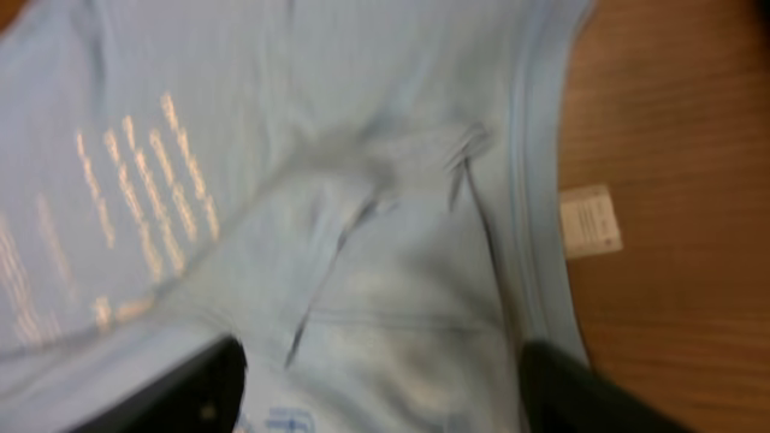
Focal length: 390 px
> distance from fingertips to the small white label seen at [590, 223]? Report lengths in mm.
The fingertips are 133 mm from the small white label seen at [590, 223].
